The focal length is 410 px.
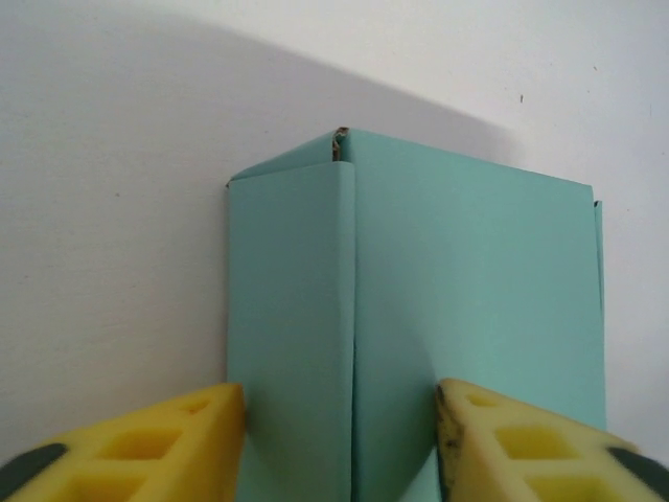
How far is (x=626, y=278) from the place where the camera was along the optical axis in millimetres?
349

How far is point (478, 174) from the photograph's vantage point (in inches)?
4.58

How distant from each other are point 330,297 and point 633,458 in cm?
5.6

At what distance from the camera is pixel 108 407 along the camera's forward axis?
8.7 cm

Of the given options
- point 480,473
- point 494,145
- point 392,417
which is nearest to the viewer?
point 480,473

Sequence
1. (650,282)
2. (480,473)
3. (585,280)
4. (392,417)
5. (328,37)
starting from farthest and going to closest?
(650,282)
(585,280)
(328,37)
(392,417)
(480,473)

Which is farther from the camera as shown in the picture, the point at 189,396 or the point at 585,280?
the point at 585,280

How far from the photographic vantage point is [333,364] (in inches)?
3.22

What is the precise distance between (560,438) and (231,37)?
11.3cm

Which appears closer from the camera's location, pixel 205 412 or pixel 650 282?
pixel 205 412

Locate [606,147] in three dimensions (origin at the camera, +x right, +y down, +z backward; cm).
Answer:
(20.6, -7.7, -30.3)

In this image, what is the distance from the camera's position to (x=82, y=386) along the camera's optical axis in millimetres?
83

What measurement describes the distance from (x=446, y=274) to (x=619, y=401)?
340 millimetres

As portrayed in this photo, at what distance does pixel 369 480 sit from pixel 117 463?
4.8 centimetres

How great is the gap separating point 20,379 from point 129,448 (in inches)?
1.04

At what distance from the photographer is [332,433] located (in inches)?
3.20

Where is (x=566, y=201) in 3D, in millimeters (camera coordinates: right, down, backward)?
(87, -18, -151)

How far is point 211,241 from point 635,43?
0.412 metres

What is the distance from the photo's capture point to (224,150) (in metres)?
0.103

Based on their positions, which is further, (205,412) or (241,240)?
(241,240)

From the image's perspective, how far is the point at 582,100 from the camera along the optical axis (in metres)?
0.267

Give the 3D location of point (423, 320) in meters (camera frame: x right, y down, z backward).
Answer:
(0.022, 0.017, -0.098)

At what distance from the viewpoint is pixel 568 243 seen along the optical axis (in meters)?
0.149
